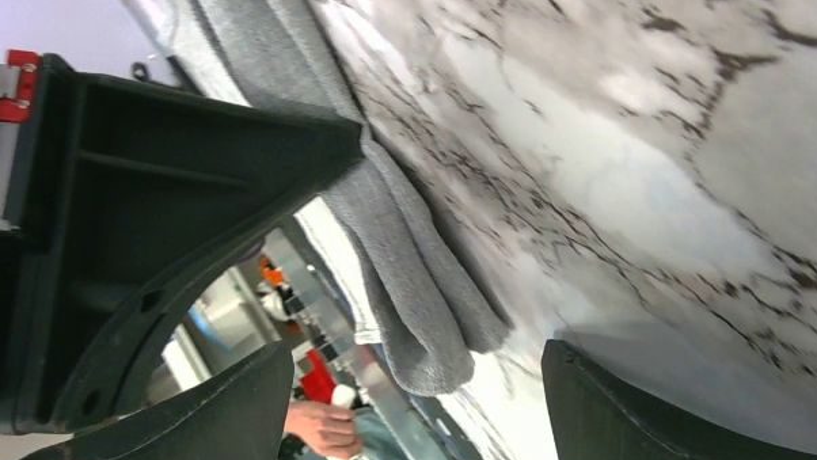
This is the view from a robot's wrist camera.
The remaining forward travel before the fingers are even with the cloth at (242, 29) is 9.7 centimetres.
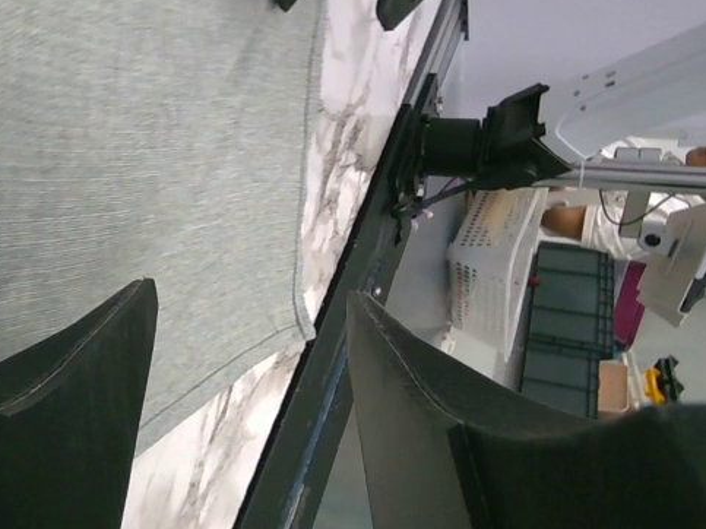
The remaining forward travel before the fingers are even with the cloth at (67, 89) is 6.4 centimetres.
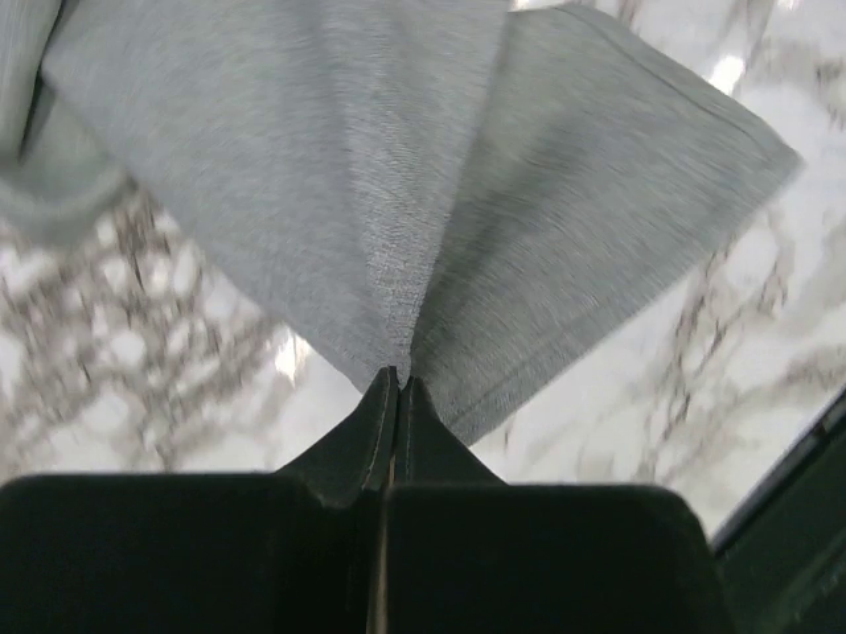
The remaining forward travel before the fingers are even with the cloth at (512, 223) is 12.1 centimetres.
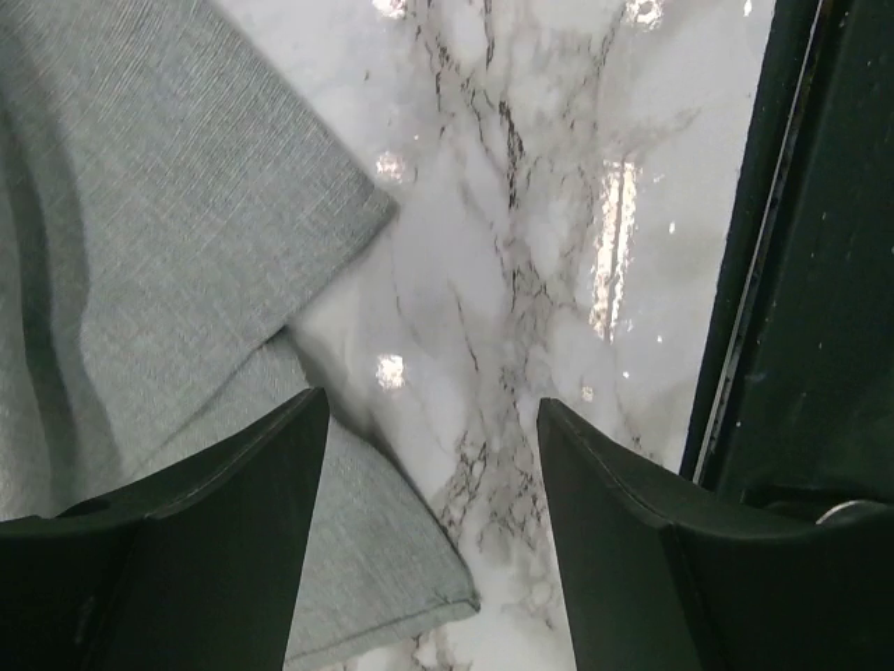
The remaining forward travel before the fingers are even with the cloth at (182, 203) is 6.5 centimetres.
